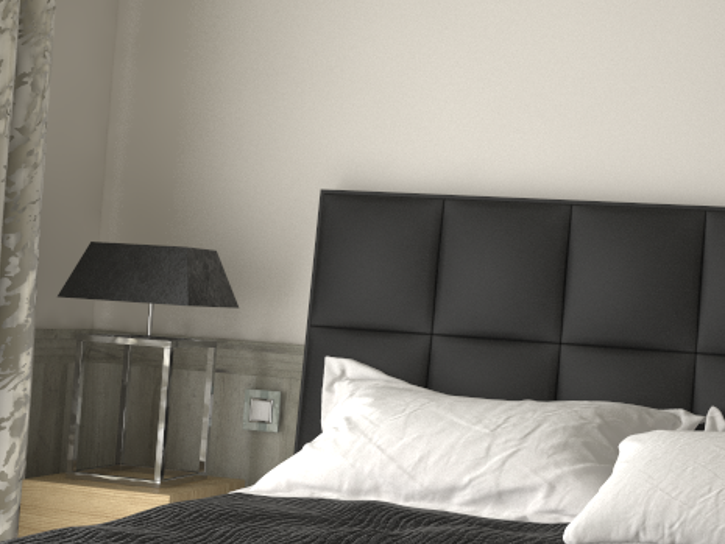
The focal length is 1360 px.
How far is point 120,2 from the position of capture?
470cm

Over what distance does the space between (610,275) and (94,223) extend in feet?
5.83

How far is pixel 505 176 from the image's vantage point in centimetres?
413

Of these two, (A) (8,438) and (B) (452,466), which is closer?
(B) (452,466)

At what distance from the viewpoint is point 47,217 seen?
4432 millimetres

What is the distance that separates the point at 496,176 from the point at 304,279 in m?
0.71

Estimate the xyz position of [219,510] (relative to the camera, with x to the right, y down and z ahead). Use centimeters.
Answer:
(-32, 54, 320)

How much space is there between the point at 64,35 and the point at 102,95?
0.27m

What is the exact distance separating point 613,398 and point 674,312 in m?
0.30

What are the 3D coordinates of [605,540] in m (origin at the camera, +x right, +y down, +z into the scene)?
(0.52, 0.58, 2.91)

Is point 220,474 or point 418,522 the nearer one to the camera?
point 418,522

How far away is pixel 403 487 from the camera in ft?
11.4

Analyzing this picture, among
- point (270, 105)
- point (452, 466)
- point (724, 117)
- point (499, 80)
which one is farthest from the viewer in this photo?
point (270, 105)

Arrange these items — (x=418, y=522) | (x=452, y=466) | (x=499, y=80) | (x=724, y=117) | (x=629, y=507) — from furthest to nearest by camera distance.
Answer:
(x=499, y=80) > (x=724, y=117) > (x=452, y=466) > (x=418, y=522) > (x=629, y=507)

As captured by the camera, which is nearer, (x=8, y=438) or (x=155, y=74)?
(x=8, y=438)

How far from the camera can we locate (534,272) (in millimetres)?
3946

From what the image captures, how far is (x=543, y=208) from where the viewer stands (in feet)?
13.1

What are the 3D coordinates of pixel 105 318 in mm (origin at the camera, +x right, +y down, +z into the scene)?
(-831, 153, 4662)

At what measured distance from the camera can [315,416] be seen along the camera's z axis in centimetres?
417

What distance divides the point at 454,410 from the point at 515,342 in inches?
17.7

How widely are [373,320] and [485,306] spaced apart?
0.36 m

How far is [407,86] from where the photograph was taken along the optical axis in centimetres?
427

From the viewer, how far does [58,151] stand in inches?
176
